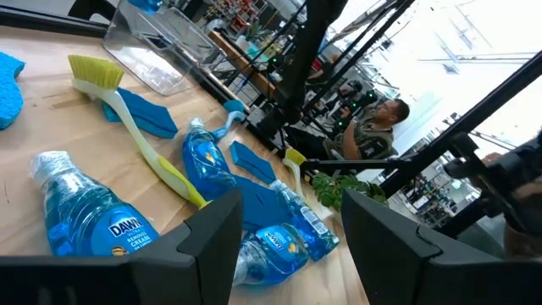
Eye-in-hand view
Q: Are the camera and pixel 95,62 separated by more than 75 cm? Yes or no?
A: No
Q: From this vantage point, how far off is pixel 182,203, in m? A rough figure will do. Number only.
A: 0.35
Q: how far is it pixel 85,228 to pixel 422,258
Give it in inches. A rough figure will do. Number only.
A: 9
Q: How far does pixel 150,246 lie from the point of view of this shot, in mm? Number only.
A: 60
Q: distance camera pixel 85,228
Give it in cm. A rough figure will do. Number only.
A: 20
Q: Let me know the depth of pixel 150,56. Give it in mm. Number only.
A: 510
